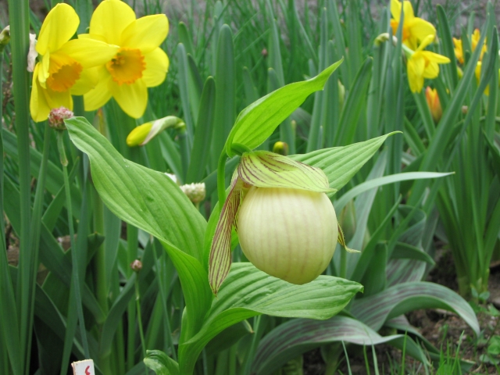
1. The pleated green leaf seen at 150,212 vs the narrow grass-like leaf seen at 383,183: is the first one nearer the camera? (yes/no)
yes
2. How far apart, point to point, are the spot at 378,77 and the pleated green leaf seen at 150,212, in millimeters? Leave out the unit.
353
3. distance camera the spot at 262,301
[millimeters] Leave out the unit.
465
